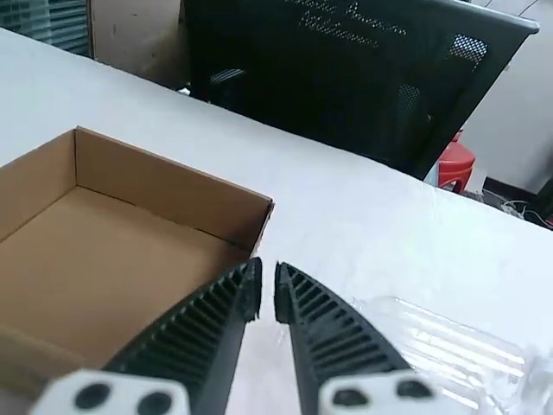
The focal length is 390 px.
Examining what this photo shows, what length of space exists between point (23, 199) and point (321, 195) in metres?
0.261

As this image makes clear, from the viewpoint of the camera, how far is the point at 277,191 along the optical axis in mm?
398

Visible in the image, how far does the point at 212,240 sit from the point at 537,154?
208.0 cm

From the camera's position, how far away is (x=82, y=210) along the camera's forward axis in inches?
12.04

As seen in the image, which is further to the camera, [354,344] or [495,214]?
[495,214]

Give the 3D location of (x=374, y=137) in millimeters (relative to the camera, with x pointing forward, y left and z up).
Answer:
(667, -154, 120)

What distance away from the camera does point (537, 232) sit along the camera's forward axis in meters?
0.470

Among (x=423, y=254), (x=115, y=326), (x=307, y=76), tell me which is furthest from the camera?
(x=307, y=76)

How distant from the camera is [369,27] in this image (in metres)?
0.563

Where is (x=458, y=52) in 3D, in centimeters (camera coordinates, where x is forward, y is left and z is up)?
(54.1, -24.0, 21.5)

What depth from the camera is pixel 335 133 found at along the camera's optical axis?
0.694 metres

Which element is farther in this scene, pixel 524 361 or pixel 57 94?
pixel 57 94

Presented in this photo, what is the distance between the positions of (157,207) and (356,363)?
0.265 meters

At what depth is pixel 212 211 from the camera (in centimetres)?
30.7

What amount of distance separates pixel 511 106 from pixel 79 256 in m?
2.036

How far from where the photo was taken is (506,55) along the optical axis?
1.707 ft

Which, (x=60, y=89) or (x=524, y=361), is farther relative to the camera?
(x=60, y=89)

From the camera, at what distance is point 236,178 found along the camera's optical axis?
1.303 ft

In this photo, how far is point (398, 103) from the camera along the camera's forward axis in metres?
0.615

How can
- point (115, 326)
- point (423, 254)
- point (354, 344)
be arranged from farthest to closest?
point (423, 254)
point (115, 326)
point (354, 344)

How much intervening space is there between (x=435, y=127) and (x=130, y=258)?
51.1 cm

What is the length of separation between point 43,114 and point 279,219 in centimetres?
27.6

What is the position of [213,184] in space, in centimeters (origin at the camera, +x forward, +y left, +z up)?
(29.1, 5.3, 1.7)
